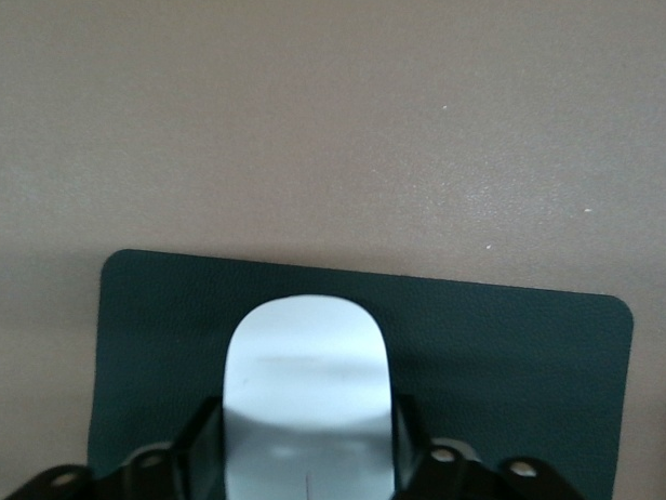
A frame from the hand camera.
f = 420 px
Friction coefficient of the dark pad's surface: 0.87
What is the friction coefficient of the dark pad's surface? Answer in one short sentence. The friction coefficient of the dark pad's surface is 0.87.
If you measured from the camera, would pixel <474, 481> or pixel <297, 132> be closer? Pixel <474, 481>
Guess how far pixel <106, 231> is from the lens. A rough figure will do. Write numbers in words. Sixteen centimetres
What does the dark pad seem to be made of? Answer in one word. Leather
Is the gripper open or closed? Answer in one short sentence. The gripper is open, with its jaws apart.
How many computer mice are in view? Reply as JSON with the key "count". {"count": 1}
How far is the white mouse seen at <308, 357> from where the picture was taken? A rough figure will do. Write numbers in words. Fourteen centimetres
